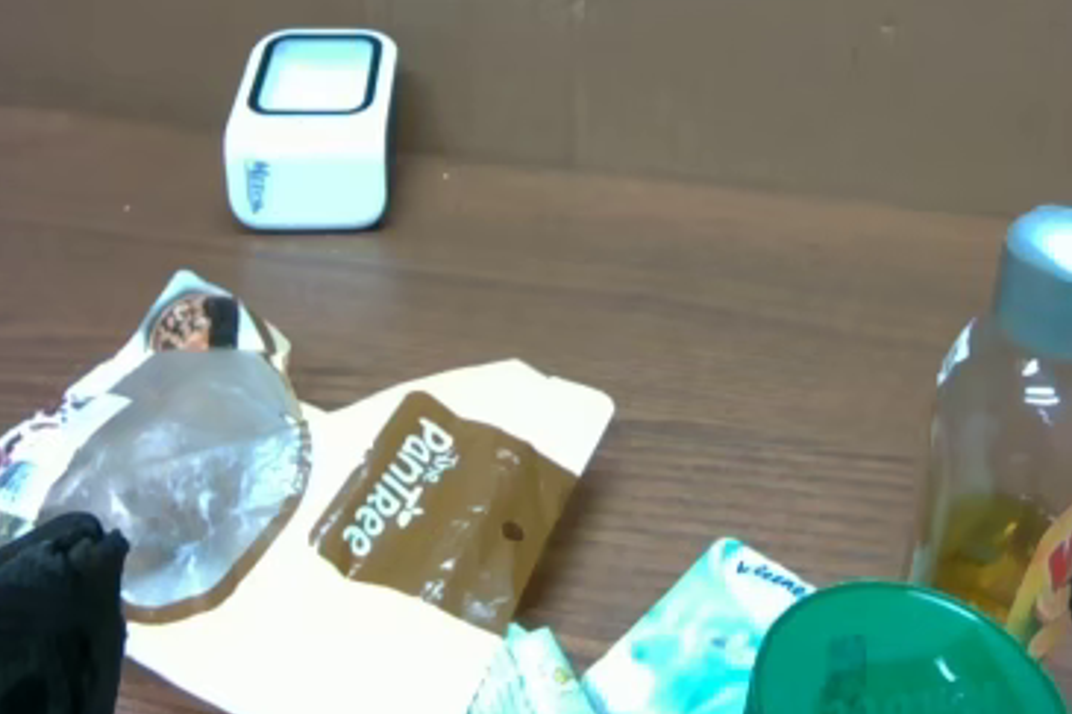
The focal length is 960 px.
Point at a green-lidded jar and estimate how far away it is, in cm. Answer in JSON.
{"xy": [888, 668], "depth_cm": 20.3}
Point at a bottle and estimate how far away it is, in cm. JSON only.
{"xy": [1038, 380], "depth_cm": 22.0}
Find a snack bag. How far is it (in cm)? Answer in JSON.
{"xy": [342, 530], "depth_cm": 28.0}
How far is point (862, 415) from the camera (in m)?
0.42
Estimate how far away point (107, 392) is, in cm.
34.9
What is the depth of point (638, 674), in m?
0.27
